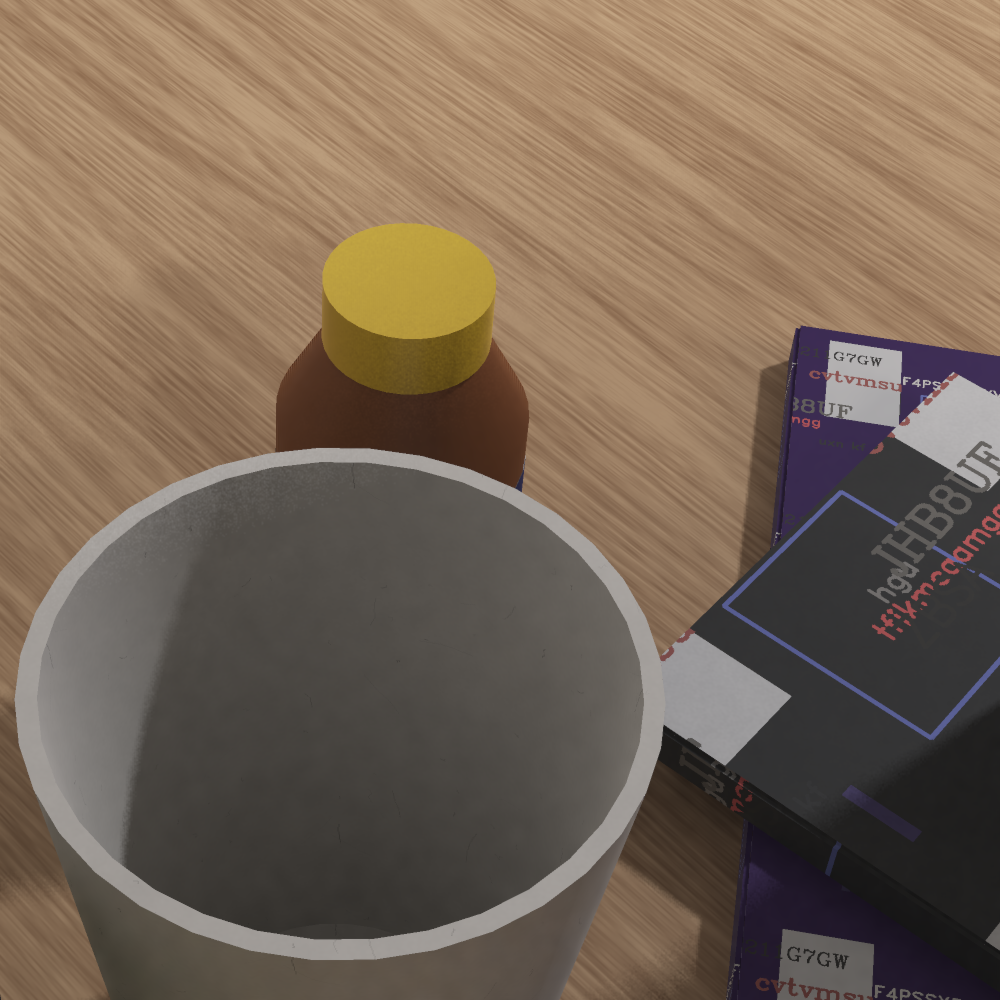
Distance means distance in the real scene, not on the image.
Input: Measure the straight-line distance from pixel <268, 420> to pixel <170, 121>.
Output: around 4.4 in
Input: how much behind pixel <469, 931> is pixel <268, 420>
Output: around 8.5 in
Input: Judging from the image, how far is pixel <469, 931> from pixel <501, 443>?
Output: around 5.1 in
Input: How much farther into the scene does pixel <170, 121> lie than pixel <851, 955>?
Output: around 6.6 in
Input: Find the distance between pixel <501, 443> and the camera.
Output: around 15.8 in
